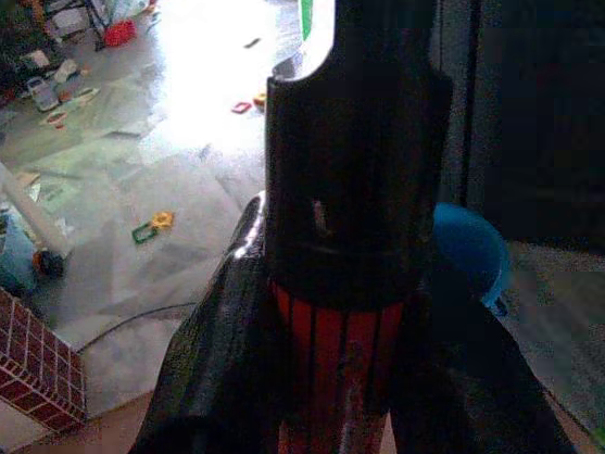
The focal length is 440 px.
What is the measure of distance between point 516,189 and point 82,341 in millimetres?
1087

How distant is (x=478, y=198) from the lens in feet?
3.24

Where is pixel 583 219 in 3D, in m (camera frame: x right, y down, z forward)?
(0.583, -0.015, 0.919)

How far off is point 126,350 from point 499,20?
41.01 inches

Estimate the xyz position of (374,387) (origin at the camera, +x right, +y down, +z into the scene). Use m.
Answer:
(0.012, 0.026, 0.072)

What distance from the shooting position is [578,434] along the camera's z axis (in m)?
0.76

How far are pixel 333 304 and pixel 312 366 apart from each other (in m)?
0.01

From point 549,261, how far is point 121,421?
990 mm

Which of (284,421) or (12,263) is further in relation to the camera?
(12,263)

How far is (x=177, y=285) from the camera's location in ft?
3.85

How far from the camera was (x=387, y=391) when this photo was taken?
0.07 m

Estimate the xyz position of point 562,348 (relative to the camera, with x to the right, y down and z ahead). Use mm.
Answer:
(497, 232, 852)

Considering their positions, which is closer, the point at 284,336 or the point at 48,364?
the point at 284,336

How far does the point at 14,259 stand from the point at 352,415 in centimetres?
139.9

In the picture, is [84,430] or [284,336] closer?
[284,336]

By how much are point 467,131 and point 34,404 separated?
1.02m

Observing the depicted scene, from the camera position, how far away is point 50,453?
92.1 centimetres

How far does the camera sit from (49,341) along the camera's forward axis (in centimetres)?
96.0

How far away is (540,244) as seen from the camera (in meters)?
1.00

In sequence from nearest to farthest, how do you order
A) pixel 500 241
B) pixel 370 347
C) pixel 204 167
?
pixel 370 347, pixel 500 241, pixel 204 167

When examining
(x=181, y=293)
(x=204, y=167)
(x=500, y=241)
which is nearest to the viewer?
(x=500, y=241)

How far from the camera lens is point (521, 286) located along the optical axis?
95.4cm

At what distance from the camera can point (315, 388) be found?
0.07 metres
